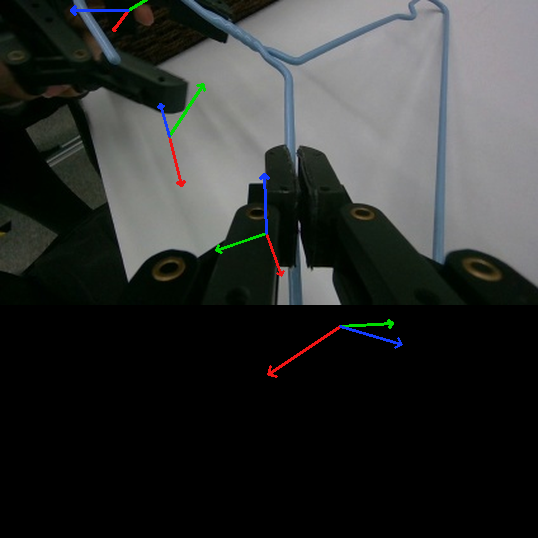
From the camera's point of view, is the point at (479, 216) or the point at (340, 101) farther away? The point at (340, 101) is the more distant one.
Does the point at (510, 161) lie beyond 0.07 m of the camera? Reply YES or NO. YES
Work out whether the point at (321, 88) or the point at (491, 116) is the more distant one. The point at (321, 88) lies farther out.
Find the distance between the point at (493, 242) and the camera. Looks like 0.150 m.
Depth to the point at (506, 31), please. Roughly 0.231 m.
